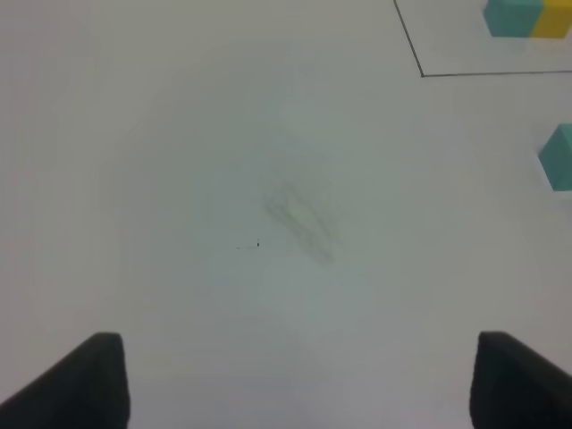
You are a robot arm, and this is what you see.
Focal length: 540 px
Operator: Taking depth into account, what's the distance between point <101, 113> and point <140, 305> in cm?
Robot: I get 18.8cm.
Operator: the depth at point <543, 121> in cm?
Robot: Approximately 49.5cm.
Operator: Which is nearer to the camera, would you say: point <140, 305> or point <238, 23>?
Robot: Point <140, 305>, I think.
